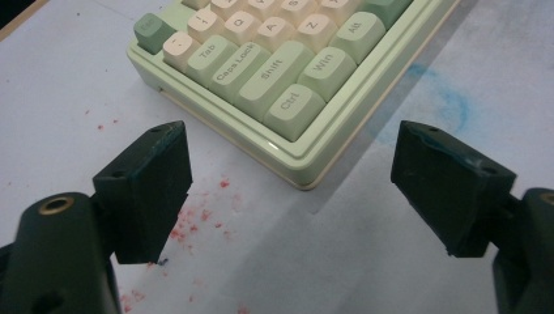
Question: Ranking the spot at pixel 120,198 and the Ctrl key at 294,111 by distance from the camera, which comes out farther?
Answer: It's the Ctrl key at 294,111.

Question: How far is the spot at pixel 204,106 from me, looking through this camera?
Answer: 0.14 metres.

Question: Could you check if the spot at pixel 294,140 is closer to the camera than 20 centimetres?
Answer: Yes.

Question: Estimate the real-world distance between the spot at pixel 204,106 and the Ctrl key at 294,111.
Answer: Roughly 0.05 metres.

